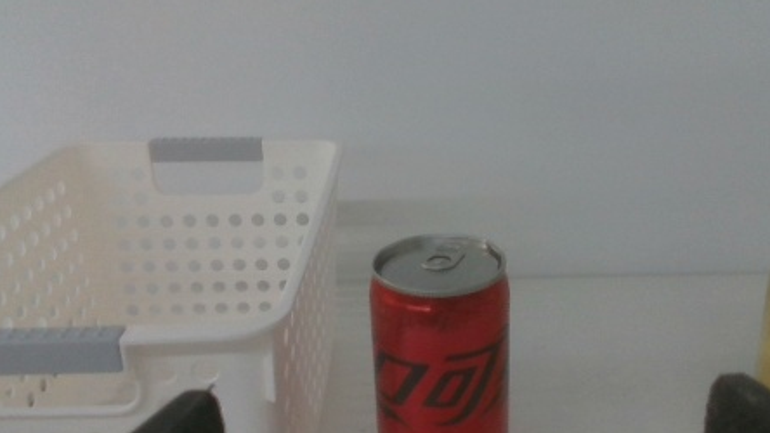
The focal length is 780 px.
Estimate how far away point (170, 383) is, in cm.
27.9
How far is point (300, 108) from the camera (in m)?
0.588
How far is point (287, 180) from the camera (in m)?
0.513
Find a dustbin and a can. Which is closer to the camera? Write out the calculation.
Dustbin: at (92, 274), depth ≈ 51.4 cm
Can: at (439, 387), depth ≈ 29.2 cm
Compare the depths: 29.2 < 51.4
Answer: can
